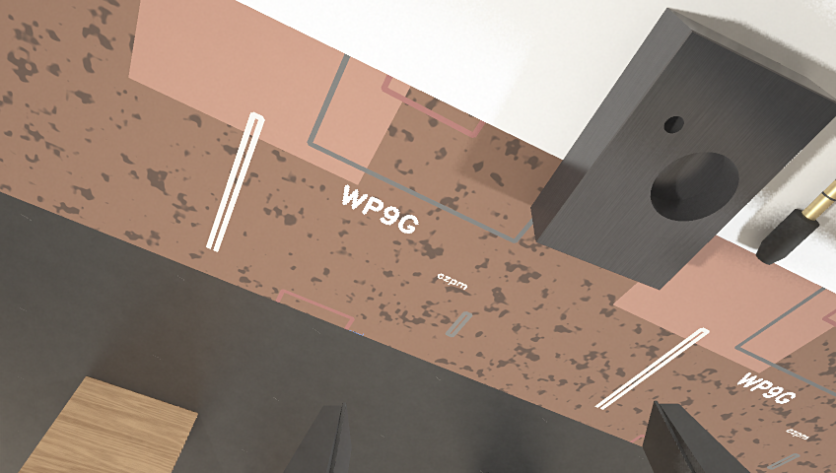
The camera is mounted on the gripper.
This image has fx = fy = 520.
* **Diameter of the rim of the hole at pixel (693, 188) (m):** 0.03
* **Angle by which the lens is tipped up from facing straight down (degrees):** 38
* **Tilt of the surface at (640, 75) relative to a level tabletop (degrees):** 90
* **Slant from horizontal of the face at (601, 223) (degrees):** 0
